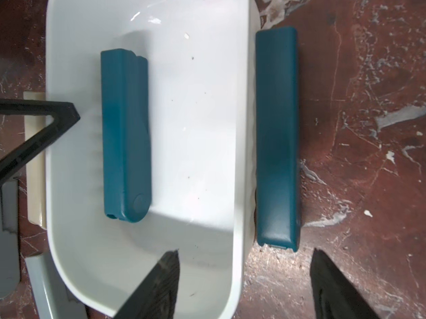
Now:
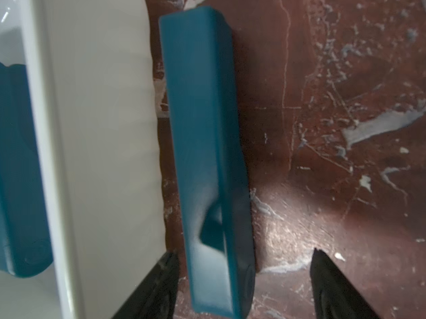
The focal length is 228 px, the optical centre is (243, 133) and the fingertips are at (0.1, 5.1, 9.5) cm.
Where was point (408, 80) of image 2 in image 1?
[423, 85]
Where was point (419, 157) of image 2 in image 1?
out of view
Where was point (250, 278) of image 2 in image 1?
[298, 228]
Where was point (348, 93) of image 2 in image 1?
[380, 92]
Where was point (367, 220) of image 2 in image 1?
[390, 185]
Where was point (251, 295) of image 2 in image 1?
[298, 240]
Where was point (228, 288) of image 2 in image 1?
[289, 229]
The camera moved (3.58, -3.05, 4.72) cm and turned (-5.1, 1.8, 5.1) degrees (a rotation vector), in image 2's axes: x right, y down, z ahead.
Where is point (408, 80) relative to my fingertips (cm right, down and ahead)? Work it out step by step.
Match in image 1: (423, 85)
Lens distortion: small
Without the rotation = (423, 85) rotated by (5.1, -1.8, -5.1) degrees = (410, 49)
Parallax in y = 49 - 80 = -31 px
Pixels from centre = 49 - 133 = -84 px
Depth = (focal length · move down - pixels from centre · move ahead) / parallax = (228 · (-3.05) - (-84) · 4.72) / (-31) = (-695.4 - (-396.48)) / (-31) = -298.92 / (-31) = 9.6 cm
Right of the camera = (x - centre x) · depth / focal length = (408 - 243) · 9.6 / 228 = 6.9 cm
Down from the camera = (y - centre y) · depth / focal length = (80 - 133) · 9.6 / 228 = -2.2 cm
From the fingertips = (right, down, depth) - fingertips = (6.9, -2.2, 9.6) - (0.1, 5.1, 9.5) = (6.8, -7.3, 0.1) cm
Between the fingers? no
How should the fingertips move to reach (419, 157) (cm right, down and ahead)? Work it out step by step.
Match in image 1: out of view, so can't triangulate
Depth ≈ 10.3 cm
Right of the camera = (x - centre x) · depth / focal length = (419 - 243) · 10.3 / 228 = 8.0 cm
Down from the camera = (y - centre y) · depth / focal length = (157 - 133) · 10.3 / 228 = 1.1 cm
From the fingertips = (right, down, depth) - fingertips = (8.0, 1.1, 10.3) - (0.1, 5.1, 9.5) = (7.9, -4.0, 0.8) cm
Between the fingers? no
